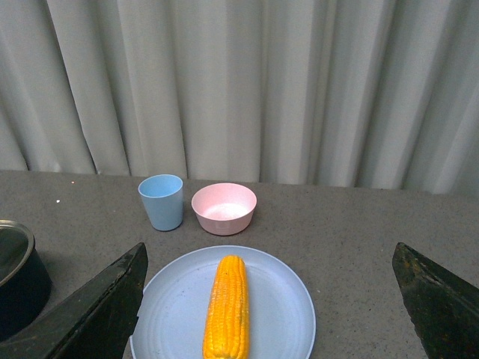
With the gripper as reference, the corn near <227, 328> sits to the left.
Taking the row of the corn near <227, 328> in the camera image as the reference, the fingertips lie above it.
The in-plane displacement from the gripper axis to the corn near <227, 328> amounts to 0.02 m left and 0.23 m down.
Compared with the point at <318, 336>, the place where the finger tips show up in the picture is higher.
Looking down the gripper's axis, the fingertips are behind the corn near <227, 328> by 0.13 m.
